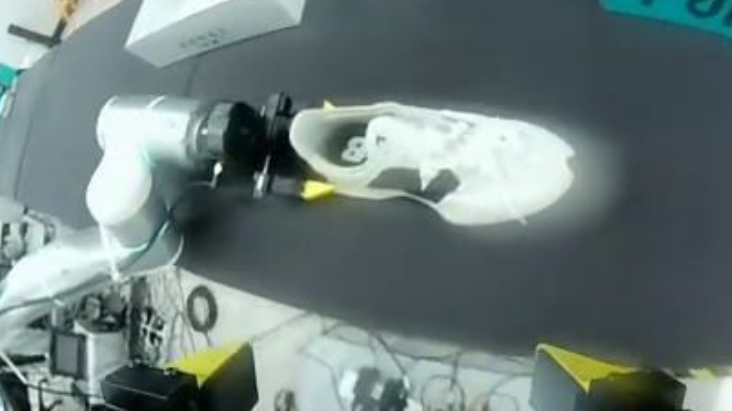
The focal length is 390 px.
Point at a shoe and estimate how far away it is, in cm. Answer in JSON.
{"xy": [477, 170], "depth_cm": 34.9}
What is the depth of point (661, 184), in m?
0.351
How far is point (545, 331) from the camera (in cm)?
37.4
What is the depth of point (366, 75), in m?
0.485
